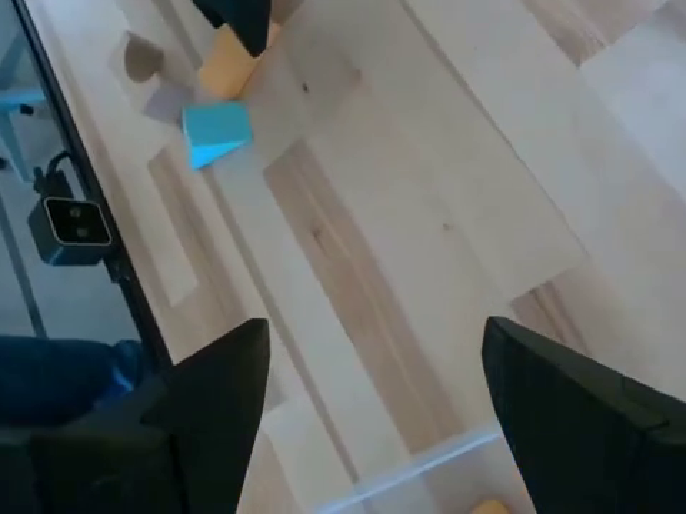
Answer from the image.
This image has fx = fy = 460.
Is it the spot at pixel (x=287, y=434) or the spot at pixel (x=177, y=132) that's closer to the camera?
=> The spot at pixel (x=287, y=434) is nearer the lens.
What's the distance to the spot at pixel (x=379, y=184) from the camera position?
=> The camera is 271 millimeters from the spot at pixel (x=379, y=184).
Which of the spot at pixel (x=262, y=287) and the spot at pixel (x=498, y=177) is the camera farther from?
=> It would be the spot at pixel (x=262, y=287).
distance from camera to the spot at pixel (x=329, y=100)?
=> It's roughly 287 millimeters from the lens.
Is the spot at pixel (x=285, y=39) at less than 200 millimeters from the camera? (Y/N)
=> N
